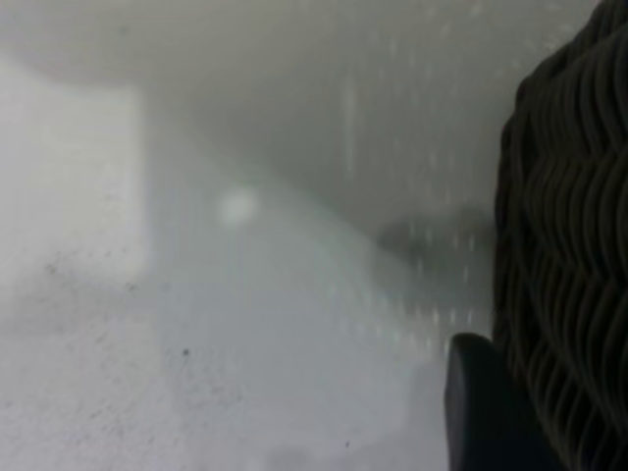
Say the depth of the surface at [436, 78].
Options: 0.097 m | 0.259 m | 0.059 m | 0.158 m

0.158 m

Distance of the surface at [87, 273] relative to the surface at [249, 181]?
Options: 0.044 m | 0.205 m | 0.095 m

0.044 m

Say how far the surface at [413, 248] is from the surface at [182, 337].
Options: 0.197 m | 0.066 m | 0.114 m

0.066 m

